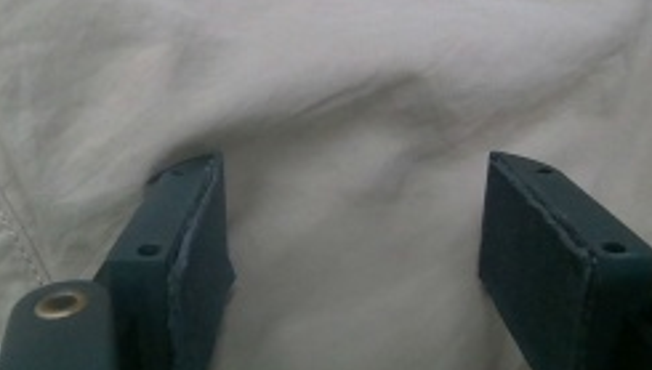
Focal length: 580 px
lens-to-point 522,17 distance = 151 mm
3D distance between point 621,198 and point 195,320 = 104 mm
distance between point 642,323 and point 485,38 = 85 mm
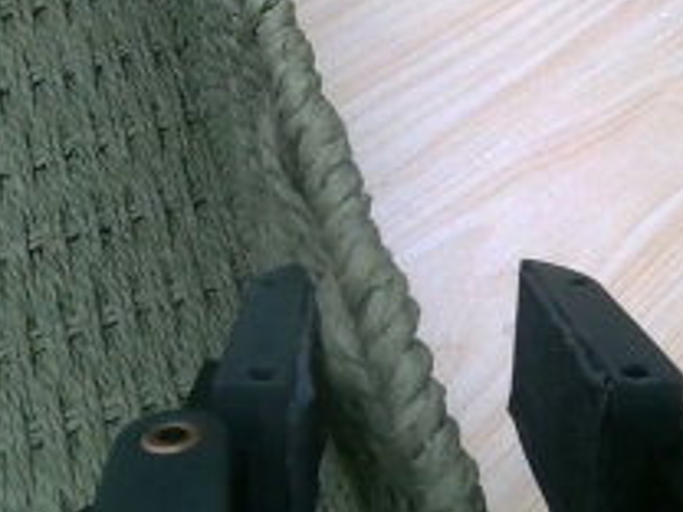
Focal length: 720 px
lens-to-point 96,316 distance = 180 mm
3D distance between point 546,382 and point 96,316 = 126 mm
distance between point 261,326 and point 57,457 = 108 mm
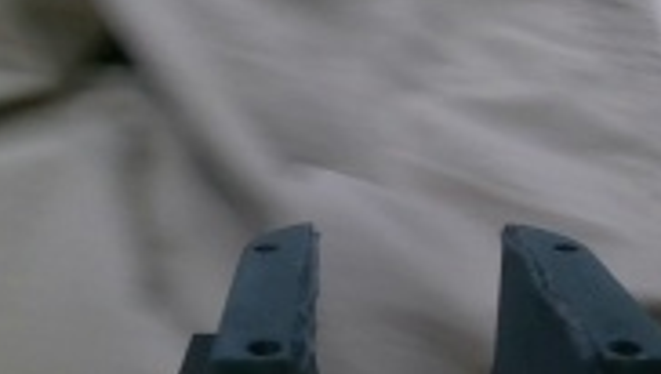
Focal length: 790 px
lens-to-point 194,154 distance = 238 mm
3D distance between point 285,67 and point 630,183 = 110 mm
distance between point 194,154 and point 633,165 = 130 mm
